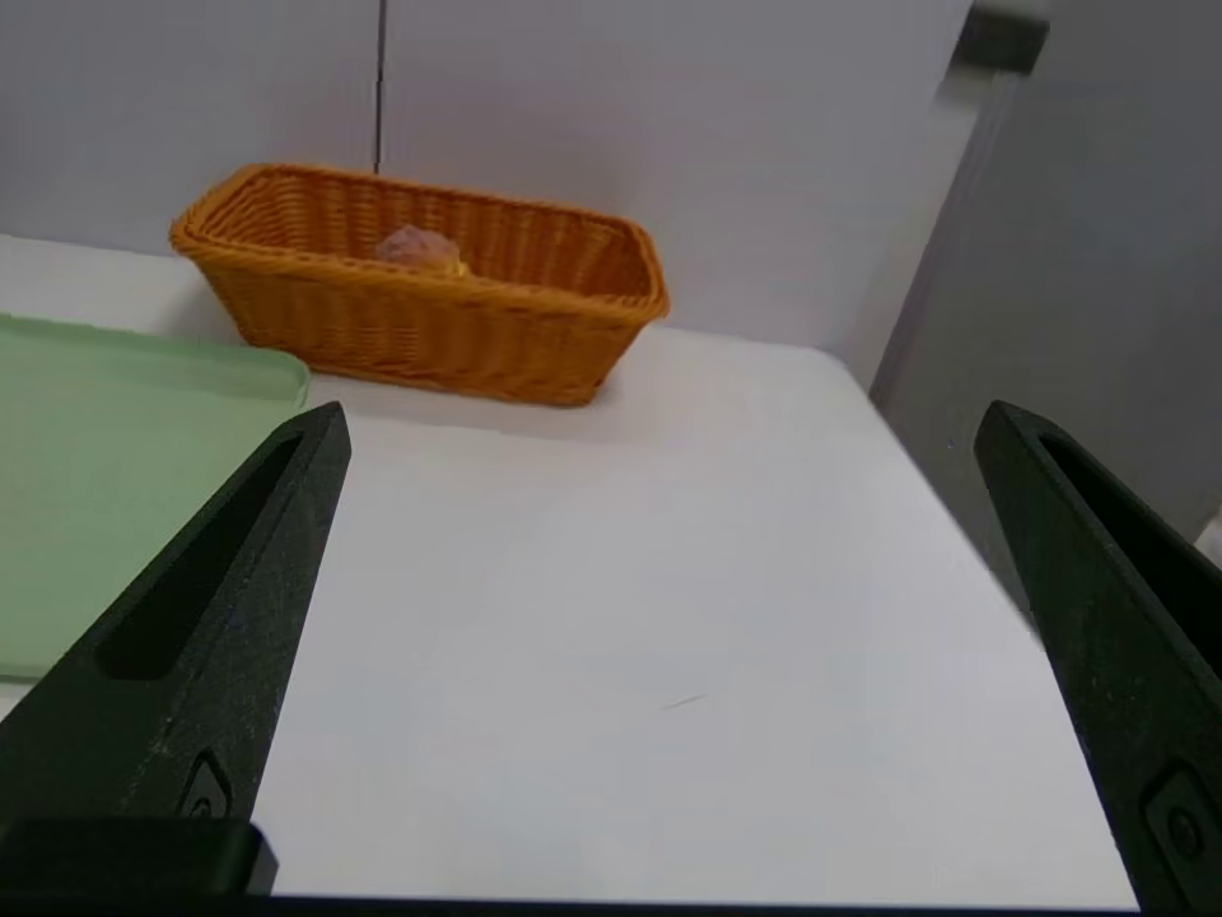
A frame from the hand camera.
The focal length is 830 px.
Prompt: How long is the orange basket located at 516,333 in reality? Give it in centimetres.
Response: It measures roughly 26.7 centimetres.

